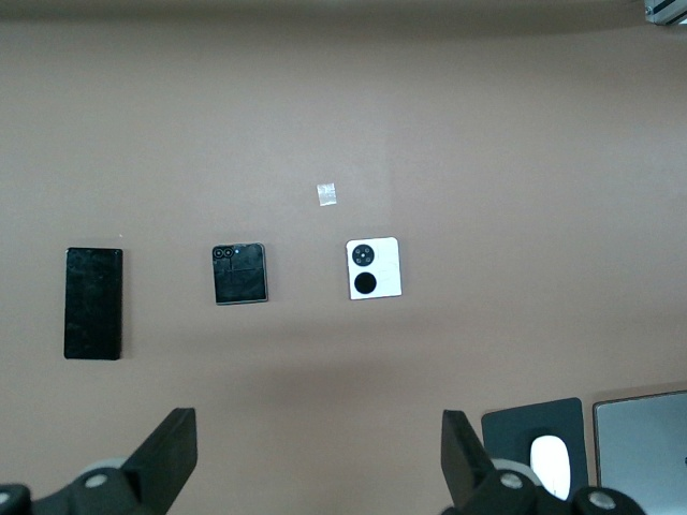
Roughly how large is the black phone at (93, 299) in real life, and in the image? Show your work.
True size ≈ 15.6 cm
Edges: (92, 359), (95, 247)
Size in the image = √((95 − 92)² + (359 − 247)²) = 112 px
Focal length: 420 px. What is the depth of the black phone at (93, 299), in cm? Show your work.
Depth = focal length × true size / size in the image = 420 × 15.6 / 112 = 58.5 cm
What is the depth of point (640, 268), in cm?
63.9
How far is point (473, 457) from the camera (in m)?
0.12
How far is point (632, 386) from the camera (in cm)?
64.9
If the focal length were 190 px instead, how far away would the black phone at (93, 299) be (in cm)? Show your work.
Depth = focal length × true size / size in the image = 190 × 15.6 / 112 = 26.5 cm
